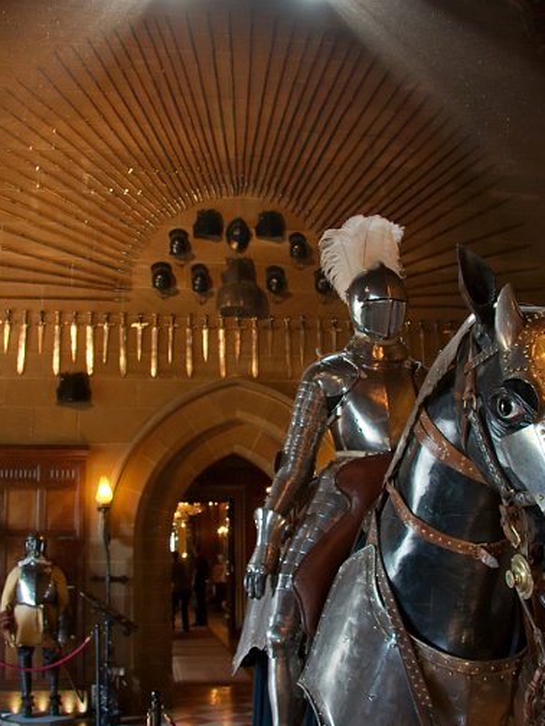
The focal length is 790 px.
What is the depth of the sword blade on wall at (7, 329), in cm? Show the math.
Edge pixels: (7, 310), (7, 352)
Real size ≈ 37.6 cm
Size in the image = 352 - 310 = 42 px
Depth = focal length × real size / size in the image = 790 × 37.6 / 42 = 707.2 cm
